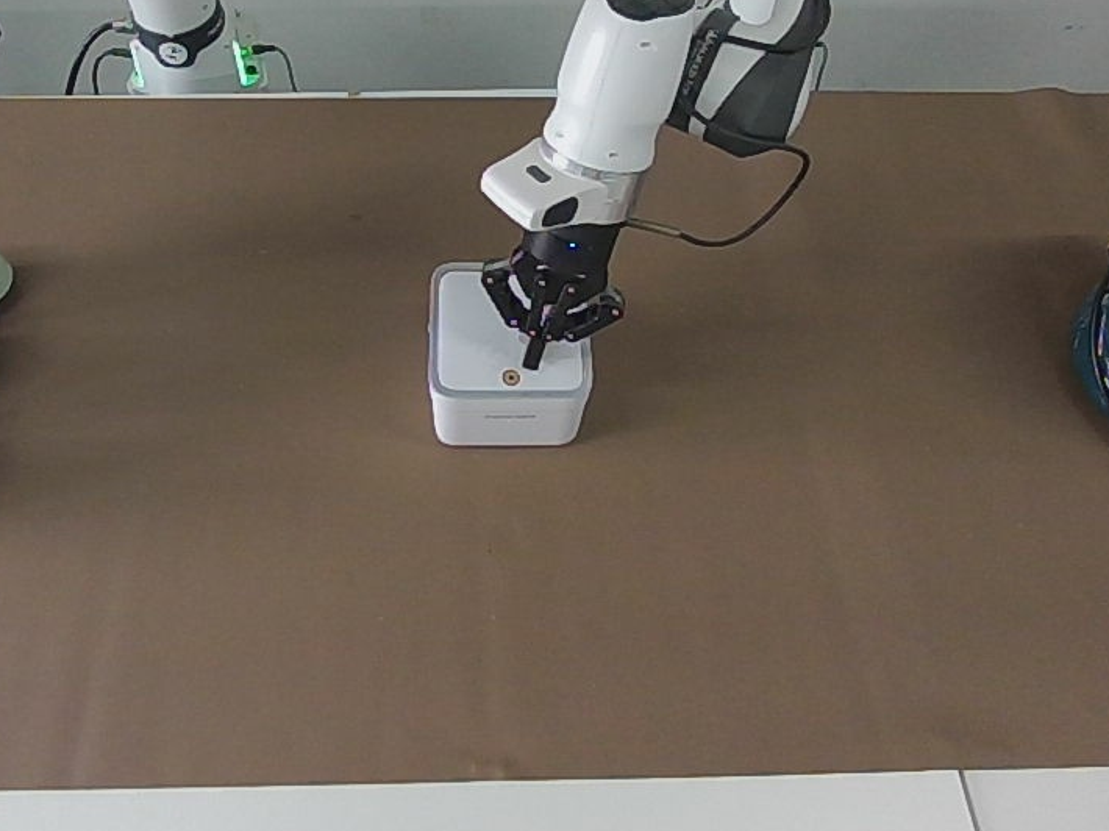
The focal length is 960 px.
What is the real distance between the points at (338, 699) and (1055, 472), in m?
0.723
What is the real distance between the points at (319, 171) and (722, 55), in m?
0.586
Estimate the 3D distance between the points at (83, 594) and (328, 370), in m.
0.307
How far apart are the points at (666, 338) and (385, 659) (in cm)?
43.9
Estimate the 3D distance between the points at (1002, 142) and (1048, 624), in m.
0.611
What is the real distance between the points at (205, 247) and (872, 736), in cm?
82.3
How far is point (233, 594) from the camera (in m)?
0.866
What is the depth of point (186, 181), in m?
1.152
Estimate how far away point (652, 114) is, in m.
0.692
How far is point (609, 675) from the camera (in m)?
0.832
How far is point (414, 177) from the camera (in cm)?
116.7
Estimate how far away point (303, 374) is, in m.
1.000
